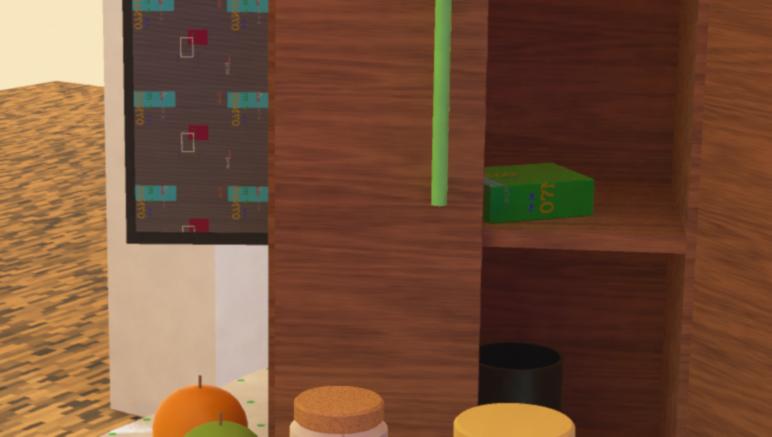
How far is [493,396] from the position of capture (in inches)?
55.54

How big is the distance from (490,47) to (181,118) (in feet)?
1.025

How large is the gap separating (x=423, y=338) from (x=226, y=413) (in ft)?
0.648

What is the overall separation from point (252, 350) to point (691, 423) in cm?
226.1

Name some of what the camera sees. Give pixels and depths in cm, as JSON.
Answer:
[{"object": "jar", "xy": [339, 413], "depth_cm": 121.0}]

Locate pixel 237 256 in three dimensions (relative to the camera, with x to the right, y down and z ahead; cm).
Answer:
(-28.1, 7.1, 344.7)

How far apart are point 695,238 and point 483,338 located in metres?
0.281

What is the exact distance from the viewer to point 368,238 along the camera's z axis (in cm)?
130.6

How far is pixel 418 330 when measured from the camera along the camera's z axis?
1.318m

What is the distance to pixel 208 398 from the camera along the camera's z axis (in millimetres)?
1430

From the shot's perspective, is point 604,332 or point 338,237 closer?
point 338,237

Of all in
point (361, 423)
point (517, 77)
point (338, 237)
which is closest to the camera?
point (361, 423)

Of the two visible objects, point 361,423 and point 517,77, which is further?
point 517,77

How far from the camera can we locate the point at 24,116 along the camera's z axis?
6.889m

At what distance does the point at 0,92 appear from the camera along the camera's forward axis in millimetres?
7427

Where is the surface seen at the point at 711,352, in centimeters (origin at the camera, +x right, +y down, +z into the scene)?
(23.1, 9.5, 129.6)

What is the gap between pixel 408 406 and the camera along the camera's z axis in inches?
52.43

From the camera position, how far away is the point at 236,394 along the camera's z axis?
1649 millimetres
